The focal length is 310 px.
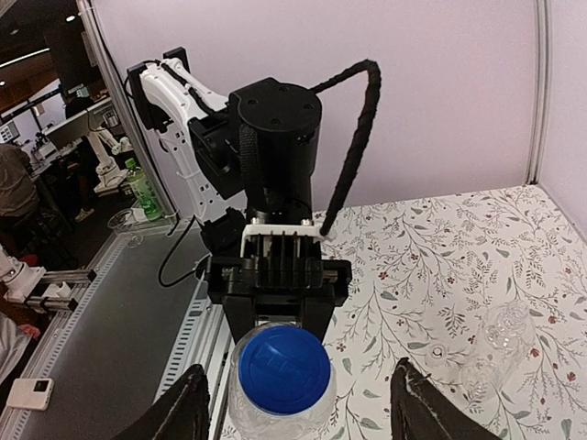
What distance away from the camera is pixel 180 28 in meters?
0.57

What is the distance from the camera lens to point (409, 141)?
690 mm

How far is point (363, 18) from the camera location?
537mm

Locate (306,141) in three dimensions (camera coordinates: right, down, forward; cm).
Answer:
(0.8, -5.0, 20.1)

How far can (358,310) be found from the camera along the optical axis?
0.51 metres

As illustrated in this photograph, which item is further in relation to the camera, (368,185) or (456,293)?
(368,185)

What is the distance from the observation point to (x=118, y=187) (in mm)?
1215

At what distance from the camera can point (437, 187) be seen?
75.1 centimetres

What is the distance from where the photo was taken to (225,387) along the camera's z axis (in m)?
0.44

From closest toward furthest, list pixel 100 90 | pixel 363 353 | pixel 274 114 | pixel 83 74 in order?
pixel 274 114
pixel 363 353
pixel 83 74
pixel 100 90

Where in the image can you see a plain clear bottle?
[500,344]

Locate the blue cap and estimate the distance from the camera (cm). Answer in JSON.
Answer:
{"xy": [282, 368], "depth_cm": 8.6}

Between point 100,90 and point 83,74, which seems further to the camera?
point 100,90

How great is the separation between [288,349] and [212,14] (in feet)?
2.25

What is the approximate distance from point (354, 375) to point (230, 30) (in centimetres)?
68.6

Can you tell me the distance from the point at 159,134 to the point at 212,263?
0.34 metres

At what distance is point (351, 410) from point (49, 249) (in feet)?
10.30

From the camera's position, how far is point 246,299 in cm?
18.8

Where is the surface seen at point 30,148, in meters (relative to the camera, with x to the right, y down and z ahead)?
(-2.816, -0.743, 2.453)
